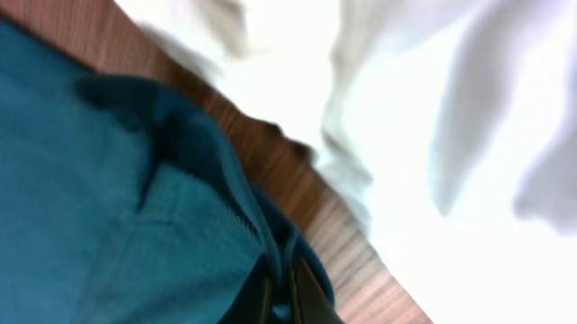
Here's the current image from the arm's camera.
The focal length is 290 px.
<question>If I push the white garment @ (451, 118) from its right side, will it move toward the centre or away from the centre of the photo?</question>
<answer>toward the centre</answer>
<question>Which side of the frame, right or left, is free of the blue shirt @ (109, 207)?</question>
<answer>right</answer>
